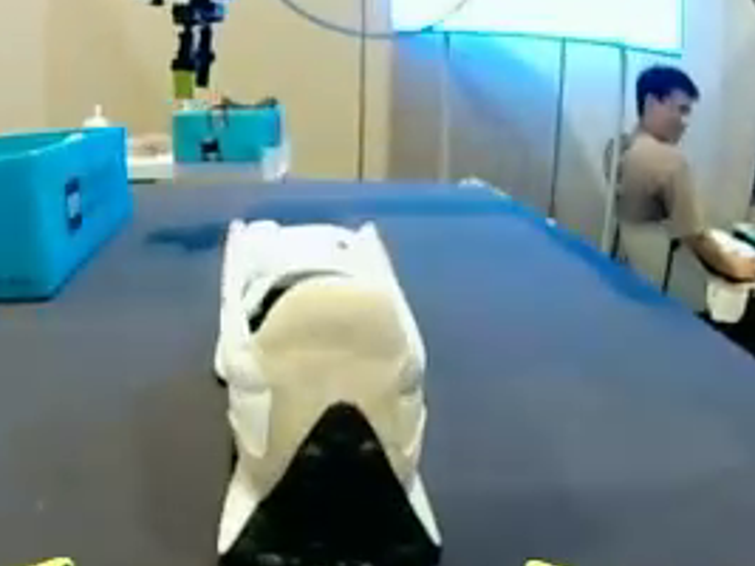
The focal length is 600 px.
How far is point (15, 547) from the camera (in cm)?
24.0
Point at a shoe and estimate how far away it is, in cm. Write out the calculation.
Pixel: (315, 363)
Opposite edges: (228, 410), (426, 407)
Apparent size = sqrt((426 - 228)**2 + (410 - 407)**2) = 198 px
Real size ~ 7.5 cm
Depth = focal length * real size / apparent size = 600 * 7.5 / 198 = 22.7 cm
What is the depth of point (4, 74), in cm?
235.0
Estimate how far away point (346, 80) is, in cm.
229.9
